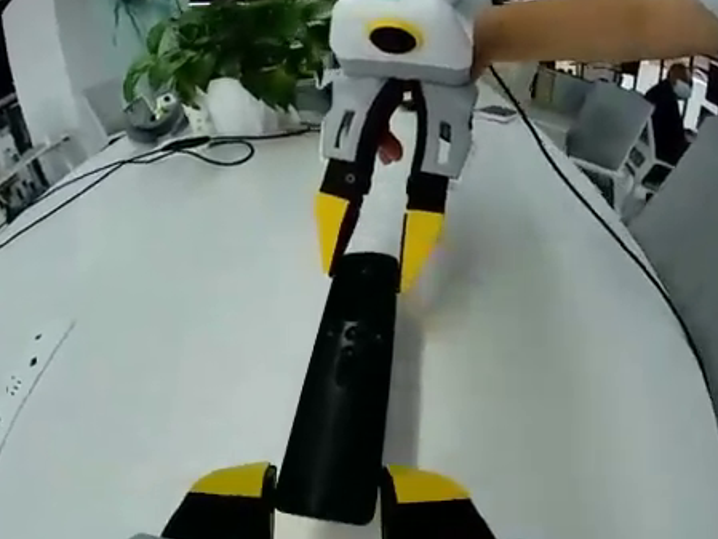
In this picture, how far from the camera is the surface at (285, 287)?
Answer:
roughly 25.8 cm
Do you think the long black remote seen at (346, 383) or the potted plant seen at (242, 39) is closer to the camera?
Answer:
the long black remote
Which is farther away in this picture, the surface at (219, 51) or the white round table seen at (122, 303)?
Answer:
the surface at (219, 51)
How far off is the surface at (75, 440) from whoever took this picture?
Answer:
roughly 14.7 cm
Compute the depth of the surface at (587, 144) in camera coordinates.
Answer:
roughly 115.1 cm
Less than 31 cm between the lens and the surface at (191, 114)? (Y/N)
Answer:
N
